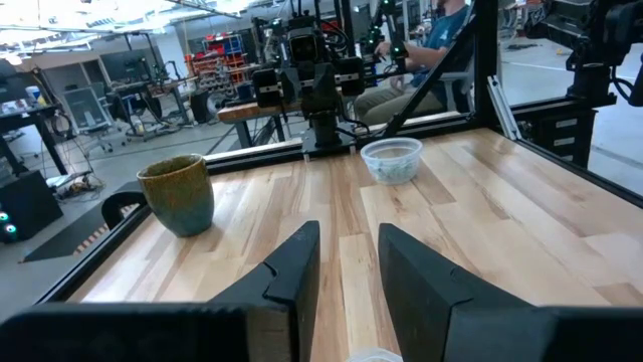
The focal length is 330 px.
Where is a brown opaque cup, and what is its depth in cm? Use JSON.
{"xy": [175, 180], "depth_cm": 47.6}
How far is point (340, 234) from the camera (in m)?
0.46
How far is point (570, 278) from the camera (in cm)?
31.1
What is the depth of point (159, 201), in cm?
48.3
